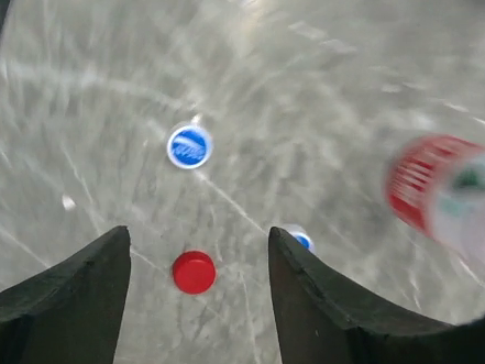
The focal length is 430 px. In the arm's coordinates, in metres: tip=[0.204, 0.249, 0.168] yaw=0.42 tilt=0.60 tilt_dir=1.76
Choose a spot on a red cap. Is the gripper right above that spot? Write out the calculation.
Red cap: pixel (195, 271)
Spot straight below the gripper: (173, 148)
Gap right in the image ≈ 0.013 m
Gap up in the image ≈ -0.093 m
Image right, in the arm's axes = (cos(yaw), sin(yaw)) = (cos(0.42), sin(0.42)) = (0.913, 0.408)
Image up, in the arm's axes = (-sin(yaw), cos(yaw)) = (-0.408, 0.913)
Move = gap right × image right + gap up × image up = 0.013 × (0.913, 0.408) + (-0.093) × (-0.408, 0.913) = (0.050, -0.080) m
Goal = tip + move = (0.204, 0.249) + (0.050, -0.080) = (0.254, 0.169) m
Distance to move = √(0.050² + (-0.080)²) = 0.094 m
Lined up (within 0.02 m)? 0.094 ≥ 0.02, so no
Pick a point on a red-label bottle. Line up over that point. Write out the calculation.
Red-label bottle: pixel (452, 192)
Spot straight below the gripper: (173, 148)
Gap right in the image ≈ 0.138 m
Gap up in the image ≈ -0.008 m
Image right, in the arm's axes = (cos(yaw), sin(yaw)) = (cos(0.42), sin(0.42)) = (0.913, 0.408)
Image up, in the arm's axes = (-sin(yaw), cos(yaw)) = (-0.408, 0.913)
Move = gap right × image right + gap up × image up = 0.138 × (0.913, 0.408) + (-0.008) × (-0.408, 0.913) = (0.129, 0.049) m
Goal = tip + move = (0.204, 0.249) + (0.129, 0.049) = (0.333, 0.298) m
Distance to move = √(0.129² + 0.049²) = 0.138 m
Lined up before moving (within 0.02 m)? 0.138 ≥ 0.02, so no
